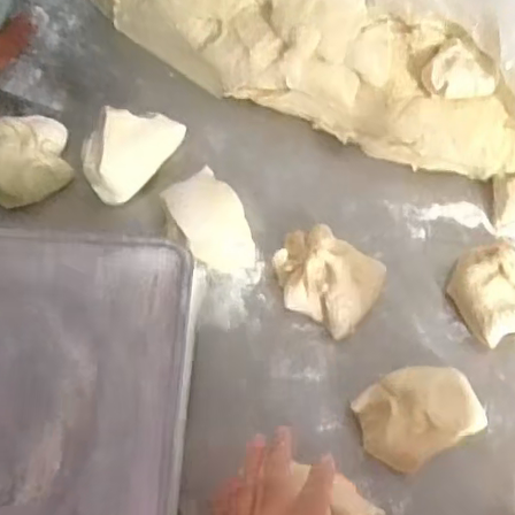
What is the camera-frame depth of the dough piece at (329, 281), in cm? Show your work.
Opposite edges: (276, 251), (367, 313)
True size across the line of sight ≈ 9.6 cm
Size in the image = √((367 - 276)² + (313 - 251)²) = 110 px
Focal length ≈ 680 px
Distance from the camera = focal length · true size / size in the image = 680 · 9.6 / 110 = 59.3 cm
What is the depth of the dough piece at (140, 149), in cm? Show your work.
Opposite edges: (159, 113), (107, 204)
True size across the line of sight ≈ 9.8 cm
Size in the image = √((159 - 107)² + (204 - 113)²) = 105 px
Distance from the camera = focal length · true size / size in the image = 680 · 9.8 / 105 = 63.5 cm
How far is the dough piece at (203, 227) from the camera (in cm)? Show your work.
Opposite edges: (188, 178), (242, 273)
True size across the line of sight ≈ 9.7 cm
Size in the image = √((242 - 188)² + (273 - 178)²) = 109 px
Distance from the camera = focal length · true size / size in the image = 680 · 9.7 / 109 = 60.5 cm
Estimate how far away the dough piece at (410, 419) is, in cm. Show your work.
Opposite edges: (362, 445), (469, 381)
True size across the line of sight ≈ 9.8 cm
Size in the image = √((469 - 362)² + (445 - 381)²) = 125 px
Distance from the camera = focal length · true size / size in the image = 680 · 9.8 / 125 = 53.3 cm
